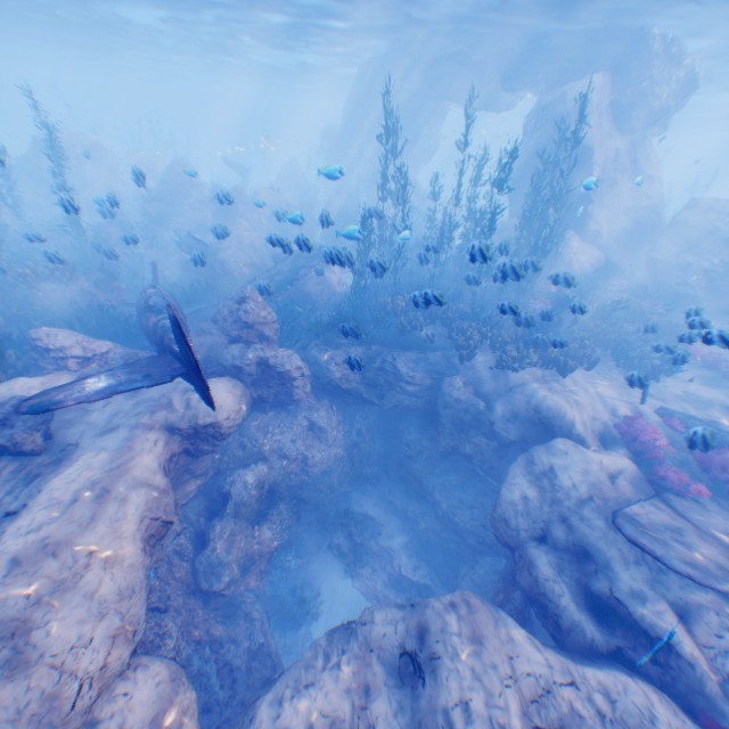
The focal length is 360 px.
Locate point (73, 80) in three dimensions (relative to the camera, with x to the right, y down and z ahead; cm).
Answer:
(-5195, -5073, 6506)

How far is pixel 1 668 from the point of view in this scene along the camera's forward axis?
4.26 metres

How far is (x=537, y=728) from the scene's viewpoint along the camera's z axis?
518 cm

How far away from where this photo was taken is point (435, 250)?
36.3 feet

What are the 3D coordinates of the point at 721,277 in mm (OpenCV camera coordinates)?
(17359, -4236, 17719)

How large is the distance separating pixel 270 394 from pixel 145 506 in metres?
4.43

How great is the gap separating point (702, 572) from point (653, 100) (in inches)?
959

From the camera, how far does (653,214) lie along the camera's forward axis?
21.7 m

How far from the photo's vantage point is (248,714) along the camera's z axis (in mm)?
5316

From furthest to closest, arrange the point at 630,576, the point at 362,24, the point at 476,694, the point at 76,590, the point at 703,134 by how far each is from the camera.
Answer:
the point at 703,134 > the point at 362,24 > the point at 630,576 > the point at 476,694 > the point at 76,590

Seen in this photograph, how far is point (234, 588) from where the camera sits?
9.53 m

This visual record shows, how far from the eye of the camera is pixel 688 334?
321 inches

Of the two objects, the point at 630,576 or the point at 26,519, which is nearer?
the point at 26,519

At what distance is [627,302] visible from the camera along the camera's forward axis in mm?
16766

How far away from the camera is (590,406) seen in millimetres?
10797

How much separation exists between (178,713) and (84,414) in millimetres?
6206

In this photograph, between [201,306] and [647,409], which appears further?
[201,306]

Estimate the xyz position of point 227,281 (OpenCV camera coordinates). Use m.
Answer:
(-6.25, -3.76, 16.61)

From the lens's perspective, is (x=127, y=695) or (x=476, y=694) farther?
(x=476, y=694)

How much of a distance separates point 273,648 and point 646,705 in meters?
7.80

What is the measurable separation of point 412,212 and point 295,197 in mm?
11647

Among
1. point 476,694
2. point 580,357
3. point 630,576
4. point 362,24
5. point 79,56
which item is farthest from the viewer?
point 79,56

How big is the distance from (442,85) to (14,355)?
2969 centimetres
